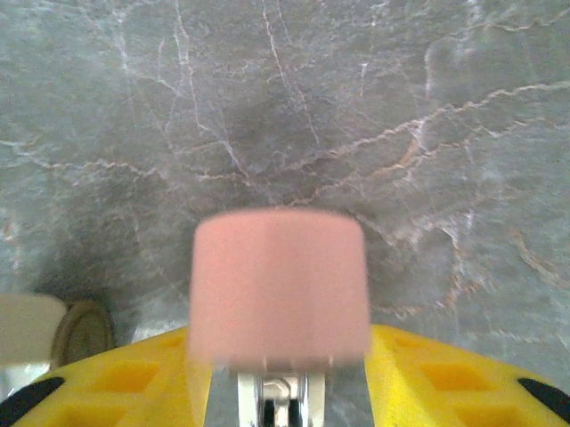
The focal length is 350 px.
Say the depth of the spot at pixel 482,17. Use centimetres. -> 9.3 cm
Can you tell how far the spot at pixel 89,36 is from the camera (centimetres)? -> 9.2 cm
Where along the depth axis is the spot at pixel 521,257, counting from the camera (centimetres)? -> 10.9 cm
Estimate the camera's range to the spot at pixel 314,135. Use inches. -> 3.9 in
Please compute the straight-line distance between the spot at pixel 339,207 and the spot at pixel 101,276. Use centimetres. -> 7.7 cm
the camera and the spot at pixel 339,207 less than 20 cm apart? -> yes
